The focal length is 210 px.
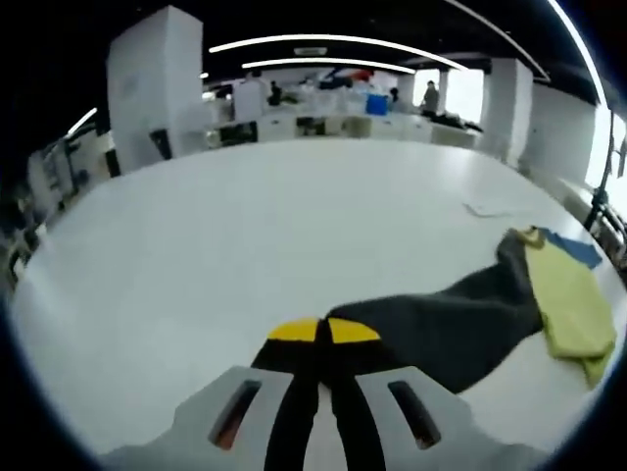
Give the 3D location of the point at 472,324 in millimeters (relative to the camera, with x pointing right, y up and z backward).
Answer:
(151, -93, -152)

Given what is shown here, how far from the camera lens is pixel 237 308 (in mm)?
187

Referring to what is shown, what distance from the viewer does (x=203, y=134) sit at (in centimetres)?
217.5

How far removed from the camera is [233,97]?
5.351ft

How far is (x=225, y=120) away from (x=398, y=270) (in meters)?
2.303

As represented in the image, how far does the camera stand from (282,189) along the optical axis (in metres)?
0.400

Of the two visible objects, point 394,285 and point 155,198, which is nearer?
point 394,285

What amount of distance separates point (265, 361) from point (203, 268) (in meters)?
0.204

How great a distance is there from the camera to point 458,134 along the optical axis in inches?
81.12

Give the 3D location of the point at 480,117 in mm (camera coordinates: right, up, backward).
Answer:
(3658, 2611, -3194)

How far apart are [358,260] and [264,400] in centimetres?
20.9

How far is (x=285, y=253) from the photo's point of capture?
0.253 meters

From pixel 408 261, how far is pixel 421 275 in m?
0.026

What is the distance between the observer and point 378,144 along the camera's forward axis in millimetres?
719

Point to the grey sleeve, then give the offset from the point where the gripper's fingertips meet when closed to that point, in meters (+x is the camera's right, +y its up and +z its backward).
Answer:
(441, 323), offset (0.113, -0.035, -0.032)

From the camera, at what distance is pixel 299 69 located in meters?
4.760

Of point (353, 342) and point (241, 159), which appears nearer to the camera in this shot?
point (353, 342)

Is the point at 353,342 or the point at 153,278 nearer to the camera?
the point at 353,342
